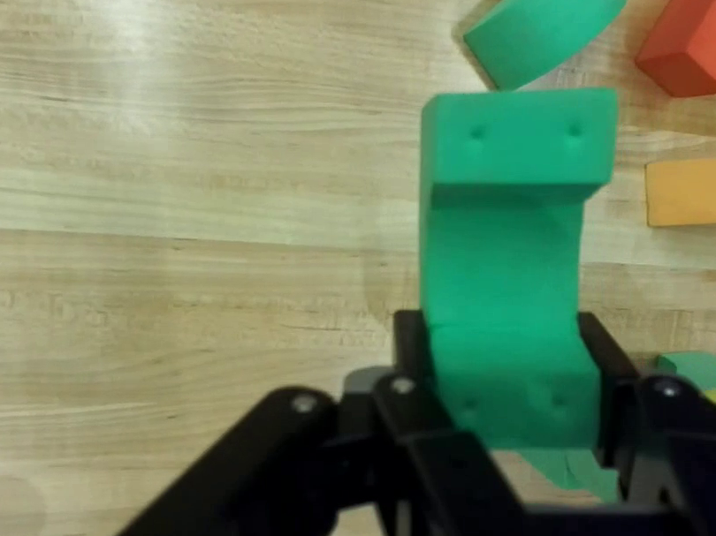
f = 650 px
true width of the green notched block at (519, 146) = 3.7 cm
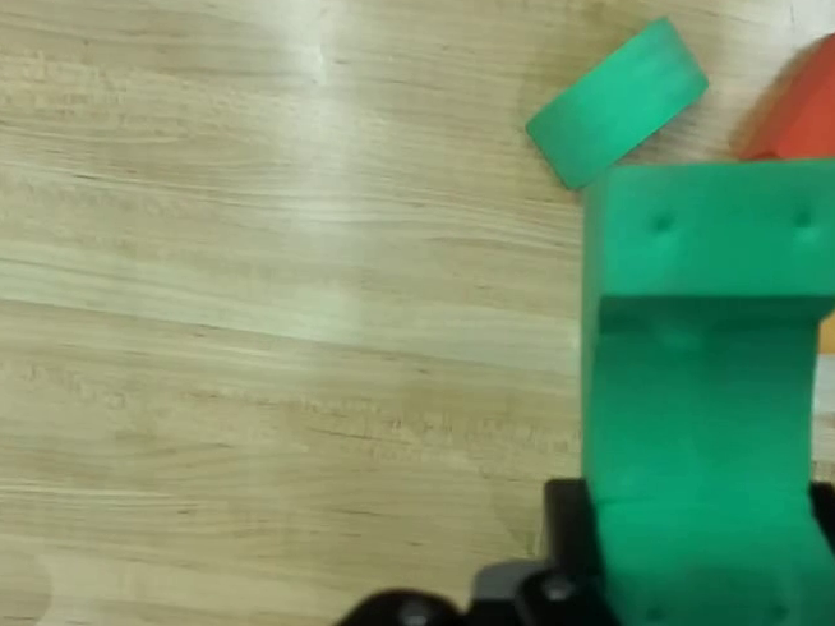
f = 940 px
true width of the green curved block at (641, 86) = 3.6 cm
